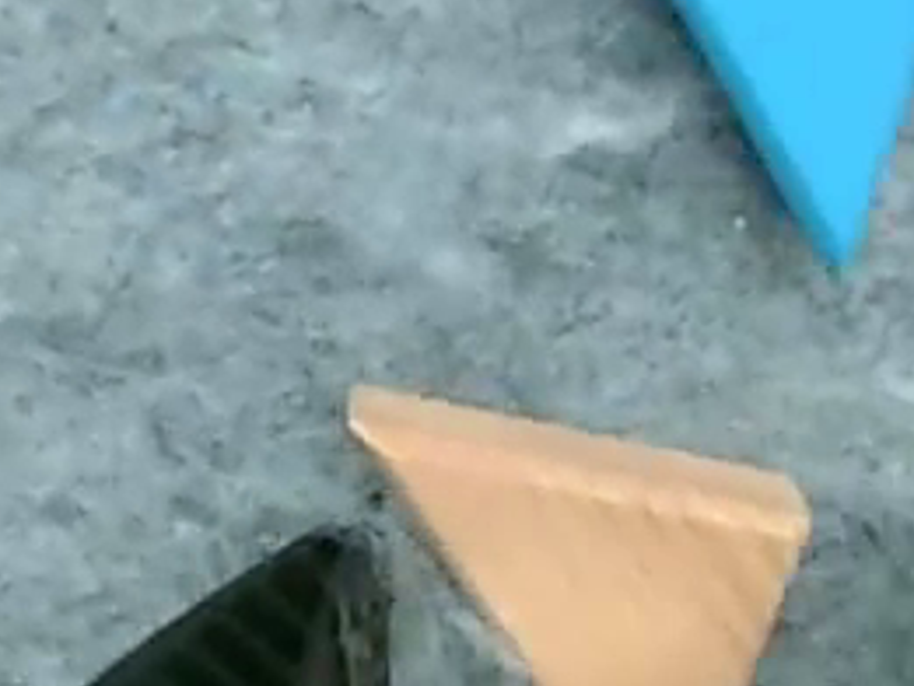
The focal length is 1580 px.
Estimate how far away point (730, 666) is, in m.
0.119
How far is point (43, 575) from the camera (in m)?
0.126
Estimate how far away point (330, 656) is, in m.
0.116
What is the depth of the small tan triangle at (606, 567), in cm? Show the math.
Real size ≈ 2.3 cm
Opposite edges: (497, 643), (753, 465)
Size in pixels = √((753 − 497)² + (643 − 465)²) = 312 px
Distance = focal length × real size / size in pixels = 1580 × 2.3 / 312 = 11.6 cm
